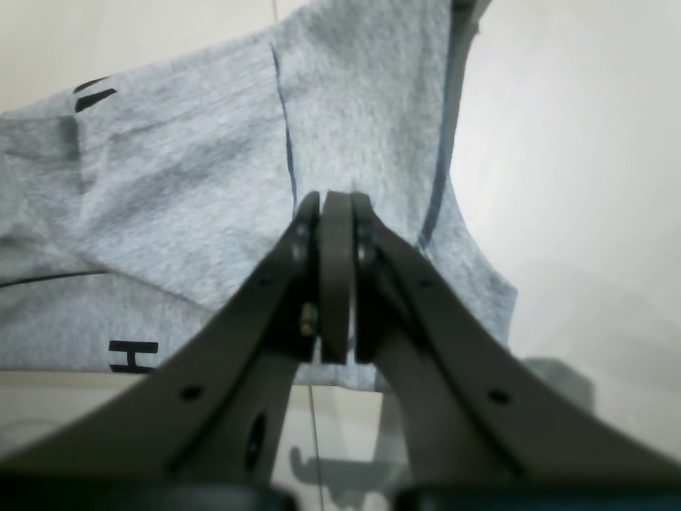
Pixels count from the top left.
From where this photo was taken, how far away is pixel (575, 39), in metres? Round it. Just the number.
0.16
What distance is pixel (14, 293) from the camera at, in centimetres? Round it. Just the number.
25
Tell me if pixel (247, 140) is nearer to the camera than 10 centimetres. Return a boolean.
False
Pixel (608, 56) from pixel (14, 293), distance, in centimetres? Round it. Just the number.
35
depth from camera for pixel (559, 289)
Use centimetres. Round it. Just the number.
17
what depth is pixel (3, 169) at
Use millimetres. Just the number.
235
